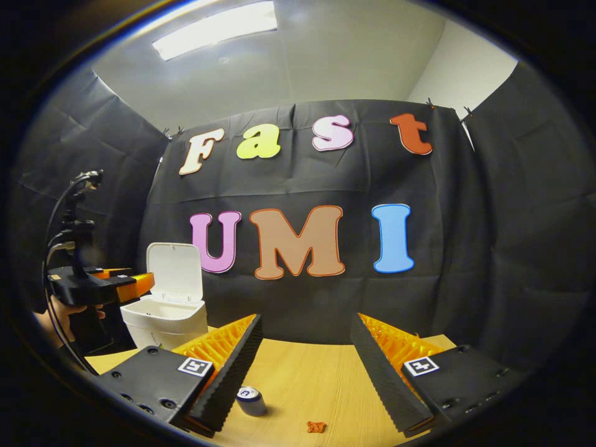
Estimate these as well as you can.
Input: The spot at pixel <172, 166> vs the wooden table at <308, 379>, which is nearer the lens? Answer in JSON.
Output: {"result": "wooden table at <308, 379>"}
Input: Does the spot at pixel <230, 223> appear deeper in the image than the spot at pixel <369, 270>? Answer in JSON.
Output: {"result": true}
Input: Find the distance between the spot at pixel <308, 230> and the camera. Give it in inches. Answer in JSON.
Output: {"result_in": 30.3}
Input: Which sits in front relative to the camera, the spot at pixel <234, 93> or the spot at pixel <345, 358>? Answer in JSON.
Output: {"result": "spot at pixel <345, 358>"}
Input: Tell me the distance between the camera and the spot at pixel <292, 331>. Give it in inches. Answer in JSON.
Output: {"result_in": 28.5}
Input: If you stretched a string from the spot at pixel <172, 166> straight to the wooden table at <308, 379>, how long would it be? Give it in inches. Answer in JSON.
Output: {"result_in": 55.8}
Input: distance the spot at pixel <230, 223> and the spot at pixel <308, 230>
Give it in inches. Answer in JSON.
Output: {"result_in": 13.5}
